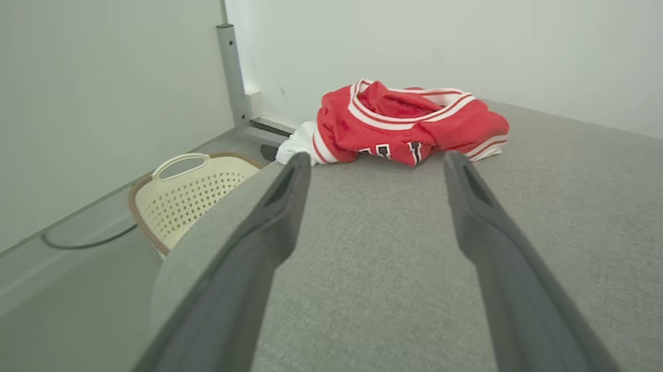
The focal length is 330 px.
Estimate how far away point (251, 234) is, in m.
0.074
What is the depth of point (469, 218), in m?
0.085
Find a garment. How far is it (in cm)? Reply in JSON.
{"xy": [397, 124], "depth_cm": 34.9}
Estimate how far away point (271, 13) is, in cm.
86.8
